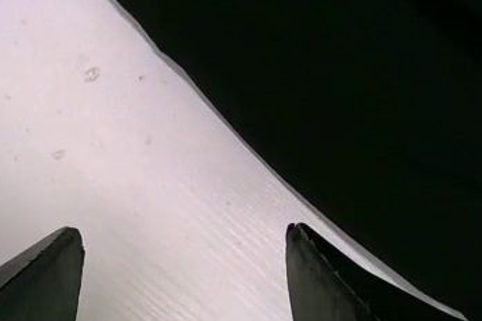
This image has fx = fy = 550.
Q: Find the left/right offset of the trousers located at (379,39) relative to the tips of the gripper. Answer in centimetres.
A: right: 8.8 centimeters
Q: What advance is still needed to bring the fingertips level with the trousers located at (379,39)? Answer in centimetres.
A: 12.5 centimeters
